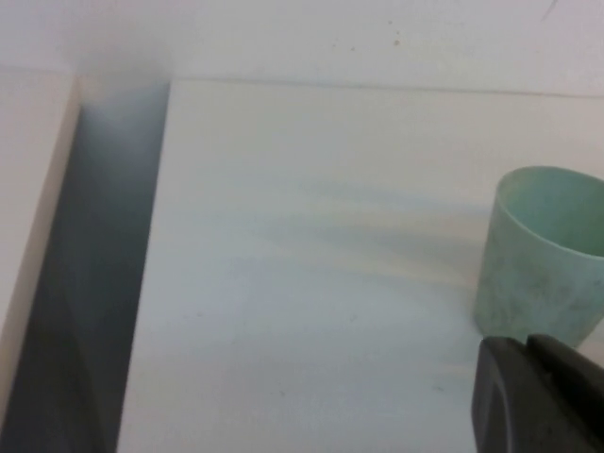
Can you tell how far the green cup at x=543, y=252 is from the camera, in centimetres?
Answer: 26.9 centimetres
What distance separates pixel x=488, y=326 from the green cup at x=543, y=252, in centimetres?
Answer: 6.9 centimetres
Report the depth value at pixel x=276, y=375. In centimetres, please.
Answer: 31.5 centimetres
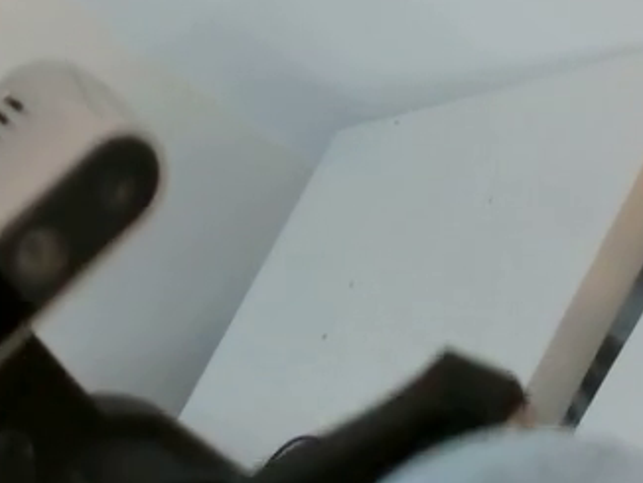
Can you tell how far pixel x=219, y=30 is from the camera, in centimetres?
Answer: 120.0 centimetres
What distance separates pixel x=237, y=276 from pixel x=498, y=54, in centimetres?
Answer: 61.9 centimetres
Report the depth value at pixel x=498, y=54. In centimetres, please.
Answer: 95.2 centimetres
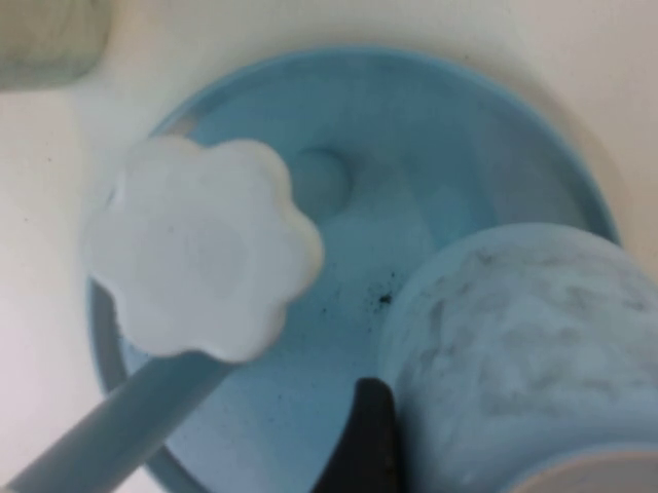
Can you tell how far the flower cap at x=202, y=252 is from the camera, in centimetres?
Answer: 8.6 centimetres
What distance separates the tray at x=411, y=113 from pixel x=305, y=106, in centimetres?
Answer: 3.6 centimetres
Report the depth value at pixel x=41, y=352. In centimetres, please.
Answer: 24.8 centimetres
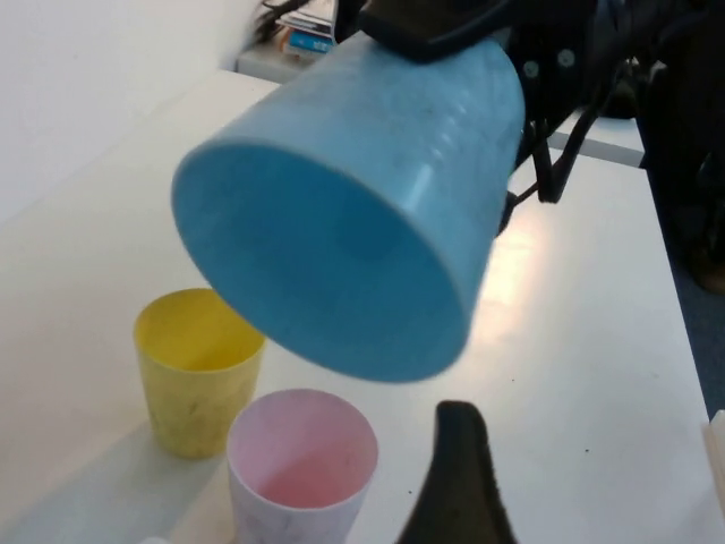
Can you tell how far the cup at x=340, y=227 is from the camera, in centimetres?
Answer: 24.5 centimetres
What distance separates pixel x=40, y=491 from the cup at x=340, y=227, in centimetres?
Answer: 31.3 centimetres
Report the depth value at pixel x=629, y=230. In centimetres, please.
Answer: 85.3 centimetres
